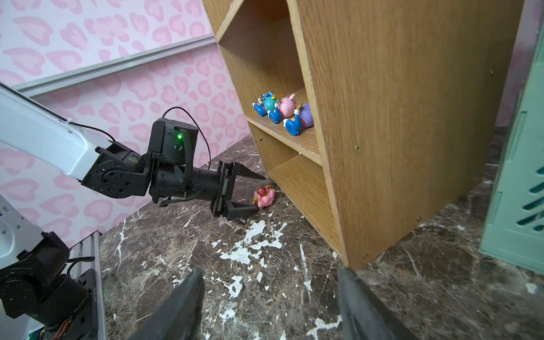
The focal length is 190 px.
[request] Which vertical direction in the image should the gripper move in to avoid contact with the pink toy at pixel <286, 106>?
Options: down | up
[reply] down
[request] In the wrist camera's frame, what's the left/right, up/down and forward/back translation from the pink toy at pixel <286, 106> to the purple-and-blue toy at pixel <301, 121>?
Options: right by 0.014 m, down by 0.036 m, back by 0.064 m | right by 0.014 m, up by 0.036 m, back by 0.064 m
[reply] right by 0.014 m, down by 0.036 m, back by 0.064 m
